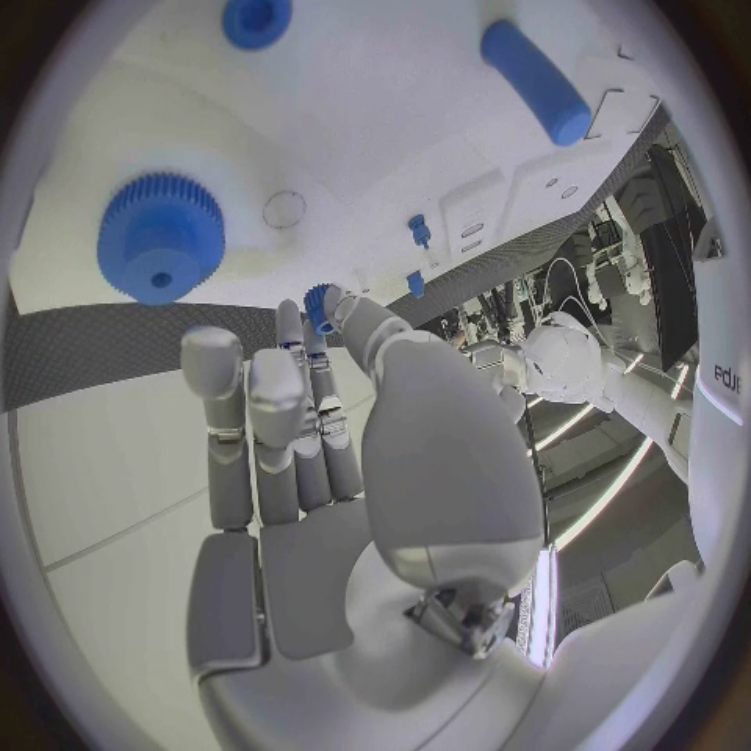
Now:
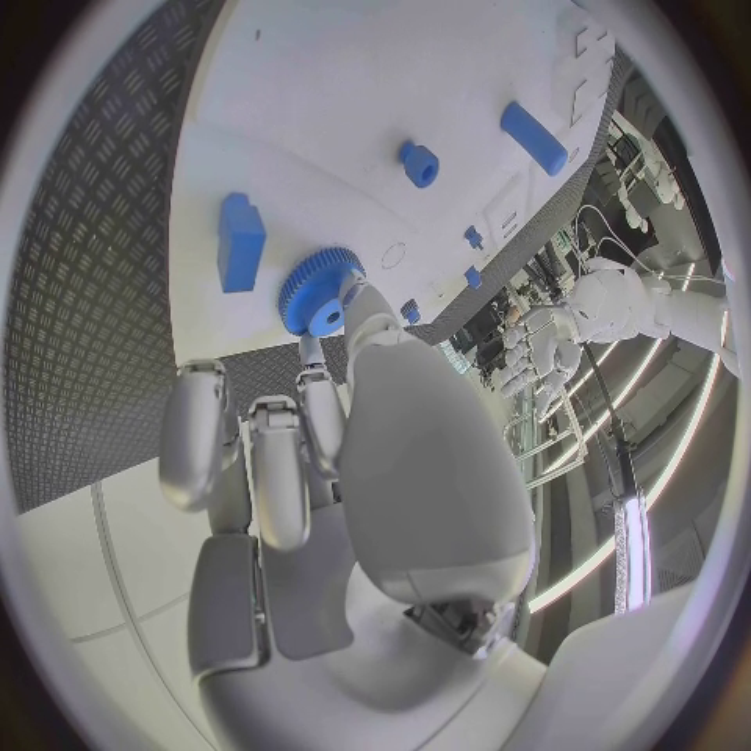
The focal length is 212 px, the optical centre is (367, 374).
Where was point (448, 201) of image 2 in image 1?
[380, 150]
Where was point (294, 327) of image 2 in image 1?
[119, 285]
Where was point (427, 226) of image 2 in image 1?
[343, 180]
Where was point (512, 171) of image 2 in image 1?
[490, 162]
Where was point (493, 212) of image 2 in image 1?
[453, 207]
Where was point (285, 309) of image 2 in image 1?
[100, 258]
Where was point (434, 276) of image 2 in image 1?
[359, 263]
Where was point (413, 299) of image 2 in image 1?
[328, 284]
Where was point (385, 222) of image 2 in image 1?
[260, 150]
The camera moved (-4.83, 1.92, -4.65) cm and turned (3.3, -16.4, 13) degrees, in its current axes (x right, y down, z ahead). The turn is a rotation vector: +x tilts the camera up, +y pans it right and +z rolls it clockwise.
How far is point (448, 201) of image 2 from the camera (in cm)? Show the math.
In image 1: (380, 150)
Lens distortion: too large to triangulate
Depth by eye: about 12.7 cm
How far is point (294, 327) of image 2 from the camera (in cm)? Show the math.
In image 1: (119, 285)
Lens distortion: too large to triangulate
Depth by eye: about 12.7 cm
